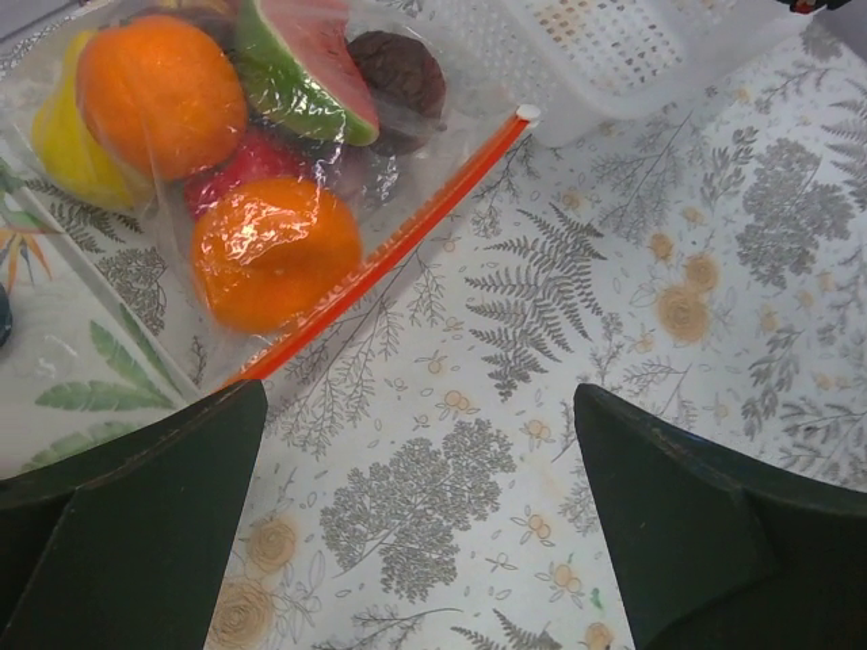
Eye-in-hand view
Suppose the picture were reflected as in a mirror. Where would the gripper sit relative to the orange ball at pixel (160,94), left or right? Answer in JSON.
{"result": "left"}
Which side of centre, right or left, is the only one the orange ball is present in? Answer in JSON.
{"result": "left"}
